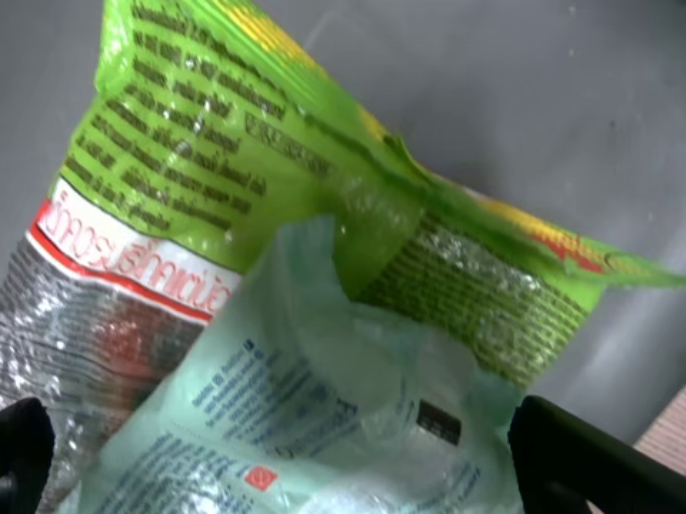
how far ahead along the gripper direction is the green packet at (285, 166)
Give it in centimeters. 2.3 cm or so.
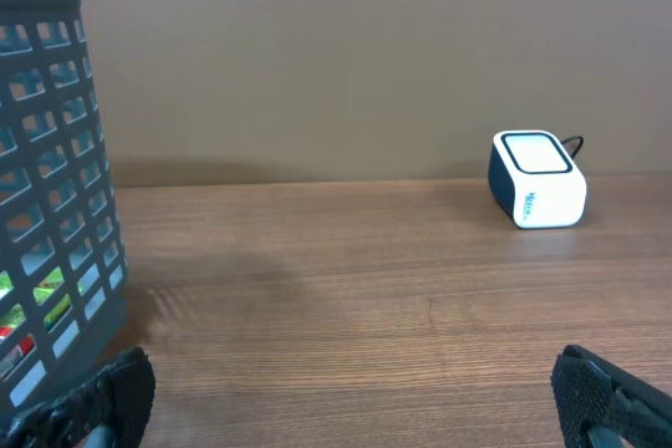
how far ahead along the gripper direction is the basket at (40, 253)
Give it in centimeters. 14.5 cm or so.
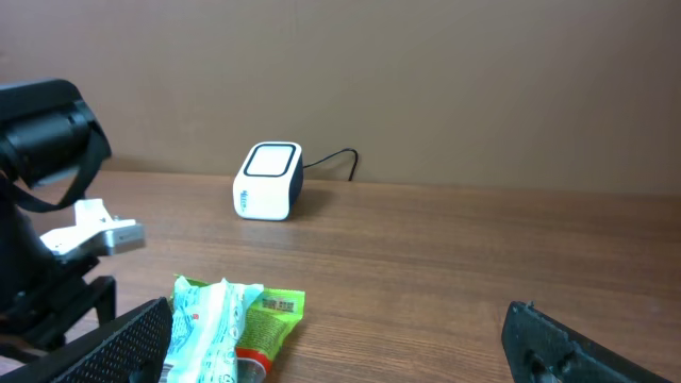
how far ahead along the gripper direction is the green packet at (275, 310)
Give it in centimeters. 17.6 cm or so.
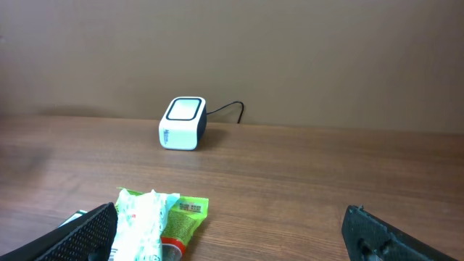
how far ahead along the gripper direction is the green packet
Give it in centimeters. 17.1 cm or so.
